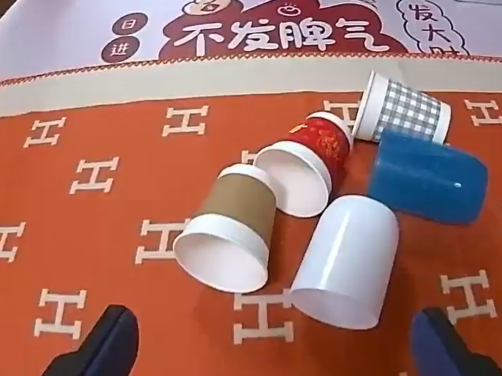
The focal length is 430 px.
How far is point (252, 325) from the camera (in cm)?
33.4
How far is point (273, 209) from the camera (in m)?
0.365
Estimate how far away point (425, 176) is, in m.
0.356
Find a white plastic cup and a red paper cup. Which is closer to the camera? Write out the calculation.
White plastic cup: pixel (344, 274), depth ≈ 30.0 cm
Red paper cup: pixel (305, 166), depth ≈ 35.0 cm
Depths: 30.0 < 35.0
Answer: white plastic cup
